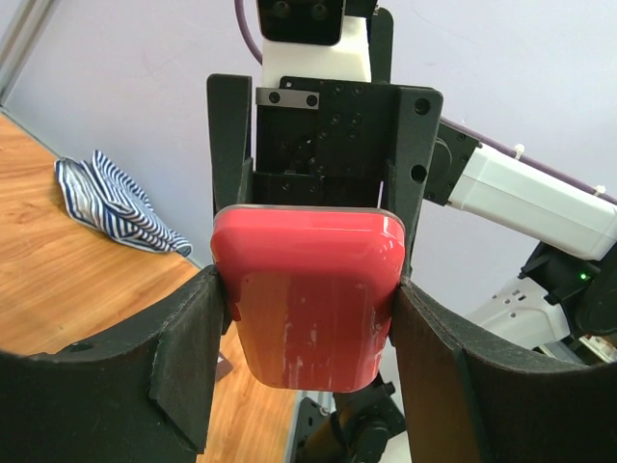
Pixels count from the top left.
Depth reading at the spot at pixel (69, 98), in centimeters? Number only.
68.2

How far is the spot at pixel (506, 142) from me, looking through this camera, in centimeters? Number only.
64.3

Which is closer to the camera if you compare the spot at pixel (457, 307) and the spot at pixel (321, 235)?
spot at pixel (321, 235)

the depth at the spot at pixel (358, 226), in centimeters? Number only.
11.8

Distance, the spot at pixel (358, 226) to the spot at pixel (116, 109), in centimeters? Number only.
71.3

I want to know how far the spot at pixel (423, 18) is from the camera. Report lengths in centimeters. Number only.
60.6

